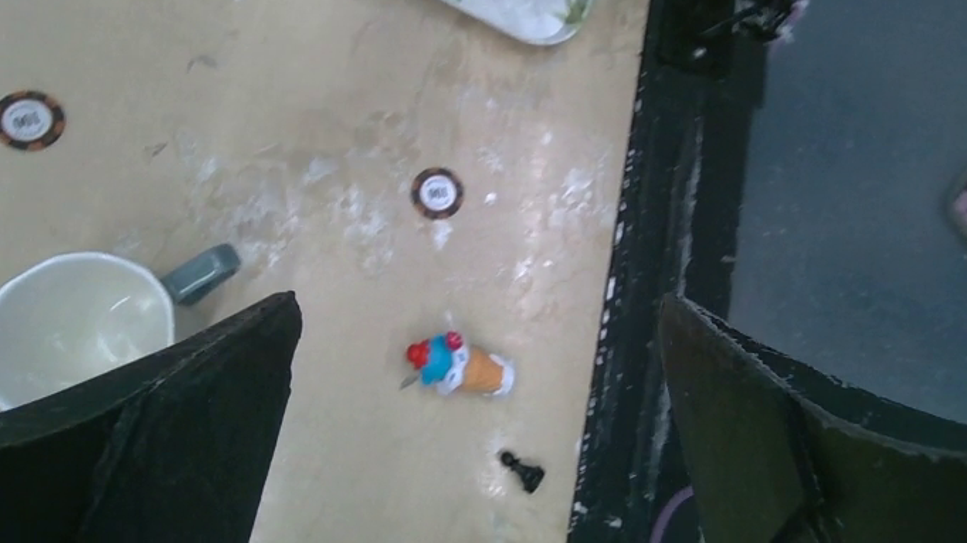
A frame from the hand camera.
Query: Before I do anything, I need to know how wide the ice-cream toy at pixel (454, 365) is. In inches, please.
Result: 1.4 inches
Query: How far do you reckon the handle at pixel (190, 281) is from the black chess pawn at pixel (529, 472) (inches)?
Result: 10.4 inches
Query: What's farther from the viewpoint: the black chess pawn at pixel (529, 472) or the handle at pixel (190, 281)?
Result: the black chess pawn
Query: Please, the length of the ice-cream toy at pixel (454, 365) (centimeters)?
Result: 7.3 centimeters
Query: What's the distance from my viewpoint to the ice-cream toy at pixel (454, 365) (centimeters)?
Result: 41.0 centimeters
